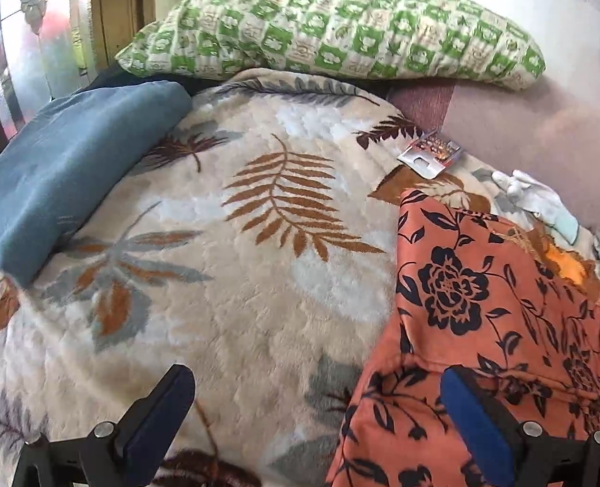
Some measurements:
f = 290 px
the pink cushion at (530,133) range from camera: 13.3 inches
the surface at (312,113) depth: 15.3 inches
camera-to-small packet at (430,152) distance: 14.0 inches
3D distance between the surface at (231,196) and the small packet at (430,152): 10.5 inches
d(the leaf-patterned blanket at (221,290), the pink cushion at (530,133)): 19.5 inches
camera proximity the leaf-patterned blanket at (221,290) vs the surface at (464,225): the leaf-patterned blanket at (221,290)
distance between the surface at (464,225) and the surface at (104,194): 14.6 inches
